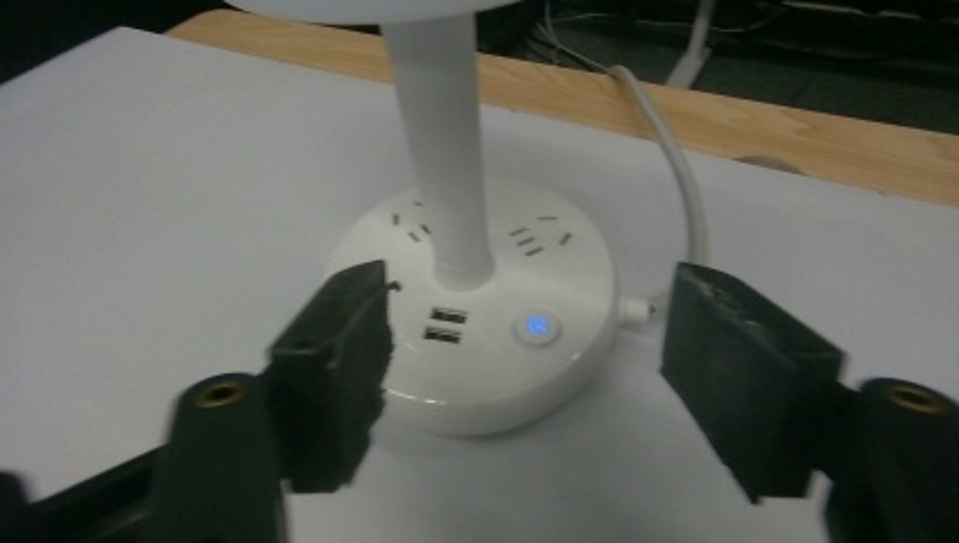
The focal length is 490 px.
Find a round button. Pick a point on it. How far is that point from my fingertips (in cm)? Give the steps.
Where the fingertips would meet: at (517, 299), depth ≈ 11.2 cm
Round button: at (537, 322), depth ≈ 17.2 cm
Forward = object depth - fingertip depth = 17.2 - 11.2 = 6.0 cm
Right of the fingertips ≈ 1.2 cm
Down from the fingertips ≈ 1.1 cm
Straight-line distance = √(forward² + right² + down²) = √(6.0² + 1.2² + 1.1²) = 6.2 cm
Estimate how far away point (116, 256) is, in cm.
25.5
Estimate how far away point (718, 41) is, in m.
1.721
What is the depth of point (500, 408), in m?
0.160
